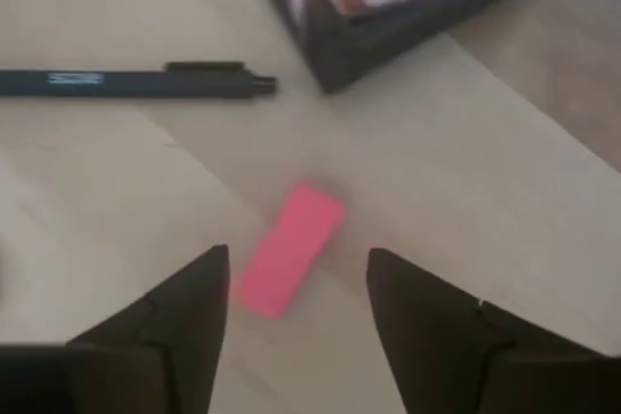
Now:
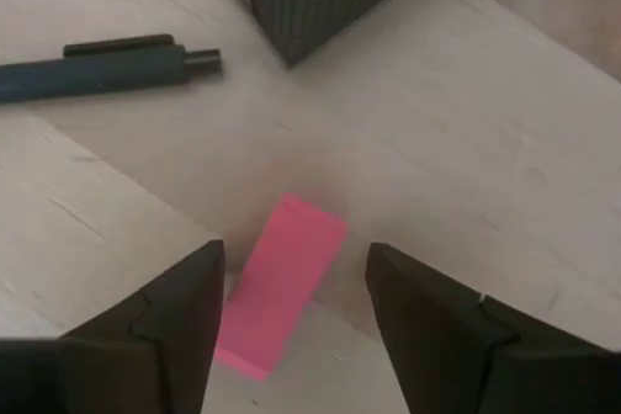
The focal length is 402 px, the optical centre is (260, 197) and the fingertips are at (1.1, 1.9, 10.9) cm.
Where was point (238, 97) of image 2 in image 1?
[286, 112]
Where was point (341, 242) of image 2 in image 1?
[340, 221]
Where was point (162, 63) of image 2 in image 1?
[234, 83]
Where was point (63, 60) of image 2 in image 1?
[166, 73]
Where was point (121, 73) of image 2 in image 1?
[206, 86]
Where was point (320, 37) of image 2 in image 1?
[352, 77]
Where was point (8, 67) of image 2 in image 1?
[124, 73]
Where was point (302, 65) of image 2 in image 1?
[336, 95]
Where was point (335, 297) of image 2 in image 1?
[333, 266]
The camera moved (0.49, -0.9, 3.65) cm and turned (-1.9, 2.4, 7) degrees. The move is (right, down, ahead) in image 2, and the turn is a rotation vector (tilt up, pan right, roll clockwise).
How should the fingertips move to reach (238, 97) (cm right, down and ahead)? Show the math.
Match in image 1: (286, 112)
Lens distortion: small
Without the rotation = (286, 112) rotated by (1.9, -2.4, -7) degrees = (258, 97)
Parallax in x = 258 - 238 = 20 px
Pixels from centre = 258 - 260 = -2 px
Depth = (focal length * move right - pixels from centre * move ahead) / parallax = (402 * 0.49 - (-2) * 3.65) / 20 = (196.98 - (-7.3)) / 20 = 204.28 / 20 = 10.2 cm
Right of the camera = (x - centre x) * depth / focal length = (238 - 260) * 10.2 / 402 = -0.6 cm
Down from the camera = (y - centre y) * depth / focal length = (97 - 197) * 10.2 / 402 = -2.5 cm
From the fingertips = (right, down, depth) - fingertips = (-0.6, -2.5, 10.2) - (1.1, 1.9, 10.9) = (-1.7, -4.4, -0.7) cm
Between the fingers? no
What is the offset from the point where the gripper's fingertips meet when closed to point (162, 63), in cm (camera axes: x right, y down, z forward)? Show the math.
Match in image 1: (234, 83)
Lens distortion: small
Without the rotation = (234, 83) rotated by (1.9, -2.4, -7) degrees = (202, 73)
Parallax in x = 202 - 162 = 40 px
Pixels from centre = 202 - 260 = -58 px
Depth = (focal length * move right - pixels from centre * move ahead) / parallax = (402 * 0.49 - (-58) * 3.65) / 40 = (196.98 - (-211.7)) / 40 = 408.68 / 40 = 10.2 cm
Right of the camera = (x - centre x) * depth / focal length = (162 - 260) * 10.2 / 402 = -2.5 cm
Down from the camera = (y - centre y) * depth / focal length = (63 - 197) * 10.2 / 402 = -3.4 cm
From the fingertips = (right, down, depth) - fingertips = (-2.5, -3.4, 10.2) - (1.1, 1.9, 10.9) = (-3.6, -5.3, -0.7) cm
Between the fingers? no
